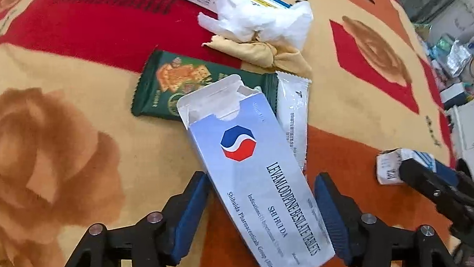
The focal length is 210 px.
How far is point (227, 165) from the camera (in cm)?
10.2
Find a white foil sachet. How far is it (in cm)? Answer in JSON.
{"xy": [293, 114], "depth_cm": 14.8}
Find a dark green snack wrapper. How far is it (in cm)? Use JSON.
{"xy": [167, 88], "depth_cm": 12.1}
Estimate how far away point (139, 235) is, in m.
0.06
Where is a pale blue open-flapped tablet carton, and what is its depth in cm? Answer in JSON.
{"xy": [260, 176], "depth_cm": 10.4}
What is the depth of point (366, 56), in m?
0.24
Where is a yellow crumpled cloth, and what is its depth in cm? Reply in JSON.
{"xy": [264, 51], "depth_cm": 15.4}
